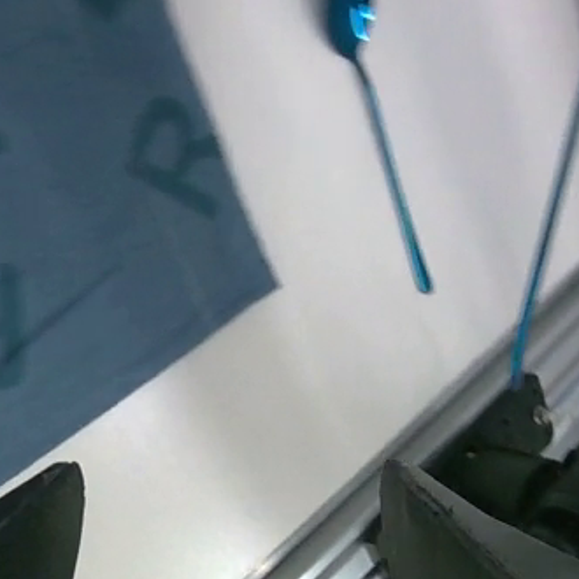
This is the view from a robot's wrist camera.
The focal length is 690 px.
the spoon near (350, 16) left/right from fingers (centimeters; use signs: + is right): +6.4
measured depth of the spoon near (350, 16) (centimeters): 37.3
